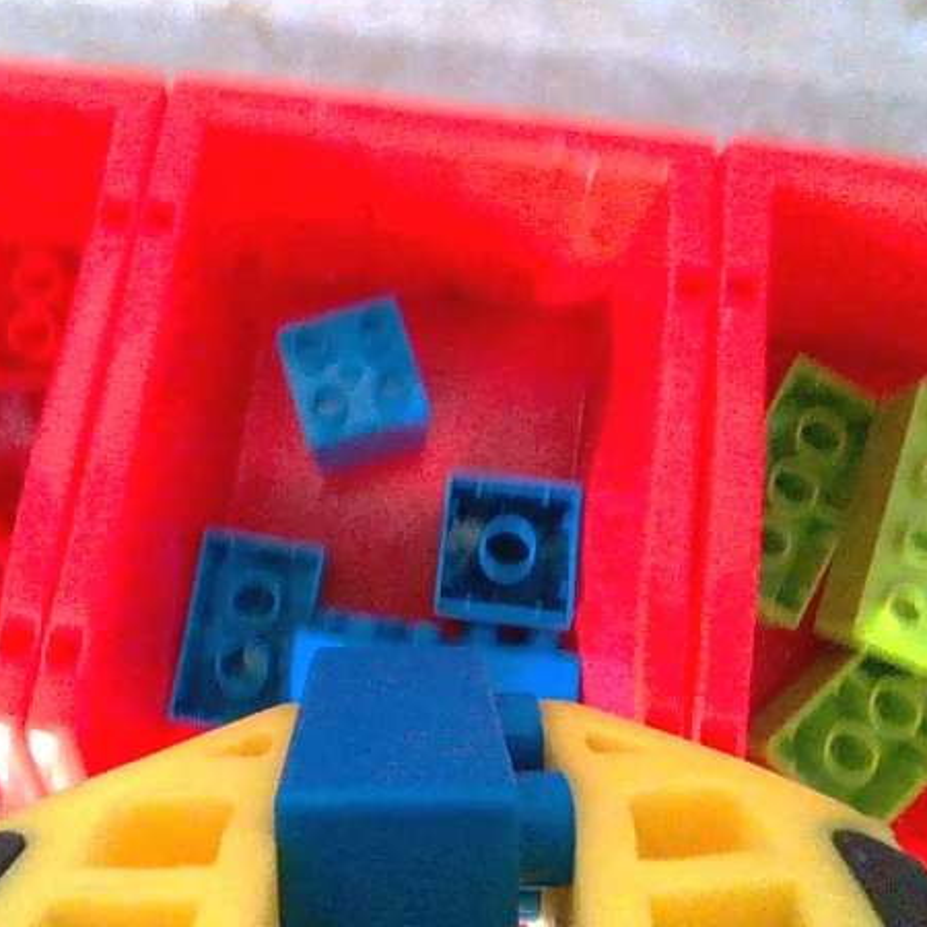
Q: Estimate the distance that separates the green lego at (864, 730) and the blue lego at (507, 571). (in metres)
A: 0.097
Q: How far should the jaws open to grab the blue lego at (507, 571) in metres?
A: 0.031
